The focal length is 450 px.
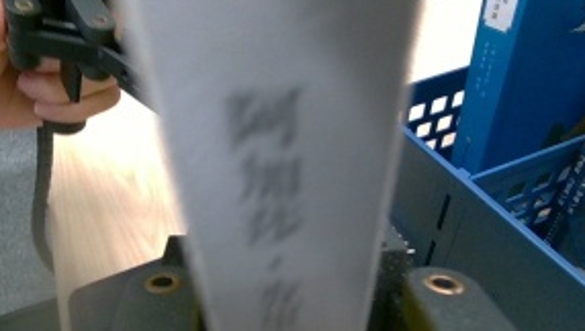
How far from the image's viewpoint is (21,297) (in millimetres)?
1056

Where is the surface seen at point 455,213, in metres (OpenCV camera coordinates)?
(0.077, 0.024, 0.224)

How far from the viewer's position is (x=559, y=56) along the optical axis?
267 millimetres

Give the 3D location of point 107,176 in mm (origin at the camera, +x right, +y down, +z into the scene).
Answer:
(-157, 9, 360)

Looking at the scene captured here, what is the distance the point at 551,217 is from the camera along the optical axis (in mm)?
278

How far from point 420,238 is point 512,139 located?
0.298 ft

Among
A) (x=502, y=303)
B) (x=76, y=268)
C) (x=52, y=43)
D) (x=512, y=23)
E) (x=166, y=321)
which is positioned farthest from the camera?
(x=76, y=268)

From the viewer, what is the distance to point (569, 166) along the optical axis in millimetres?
259

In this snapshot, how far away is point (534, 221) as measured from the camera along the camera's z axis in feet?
0.94

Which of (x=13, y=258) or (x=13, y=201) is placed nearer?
(x=13, y=258)

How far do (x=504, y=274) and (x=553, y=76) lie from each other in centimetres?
13.1

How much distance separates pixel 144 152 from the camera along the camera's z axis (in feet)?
1.26

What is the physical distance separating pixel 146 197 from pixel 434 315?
306mm

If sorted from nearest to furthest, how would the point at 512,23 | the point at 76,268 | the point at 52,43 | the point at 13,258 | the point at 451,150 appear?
the point at 52,43
the point at 512,23
the point at 76,268
the point at 451,150
the point at 13,258

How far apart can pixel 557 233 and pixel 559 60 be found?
98 millimetres

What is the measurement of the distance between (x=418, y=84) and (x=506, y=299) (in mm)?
138

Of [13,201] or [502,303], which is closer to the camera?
[502,303]

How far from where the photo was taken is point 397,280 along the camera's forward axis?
80 millimetres

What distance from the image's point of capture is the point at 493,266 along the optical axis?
0.21 metres

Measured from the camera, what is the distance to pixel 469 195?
0.21 metres

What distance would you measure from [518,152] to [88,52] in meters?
0.26

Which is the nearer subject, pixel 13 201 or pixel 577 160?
pixel 577 160

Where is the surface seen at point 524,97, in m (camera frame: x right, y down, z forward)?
(0.132, -0.039, 0.275)
